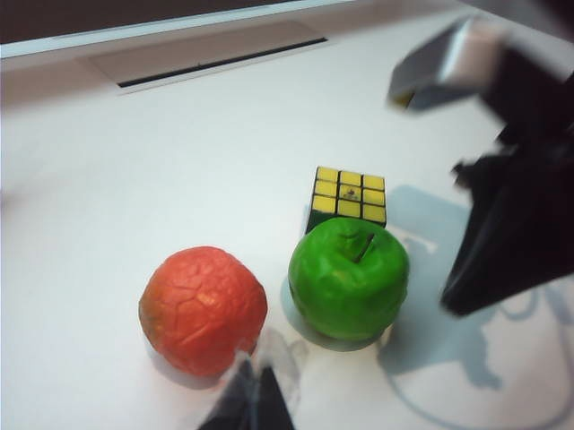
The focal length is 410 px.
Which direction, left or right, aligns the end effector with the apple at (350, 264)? right
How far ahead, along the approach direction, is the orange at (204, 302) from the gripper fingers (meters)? about 0.104m
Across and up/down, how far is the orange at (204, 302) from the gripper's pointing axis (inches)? left 1.6in, down 2.6in
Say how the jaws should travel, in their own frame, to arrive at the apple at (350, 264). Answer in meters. right 0.042m, down 0.068m, forward 0.140m
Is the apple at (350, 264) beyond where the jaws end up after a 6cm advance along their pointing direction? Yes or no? yes
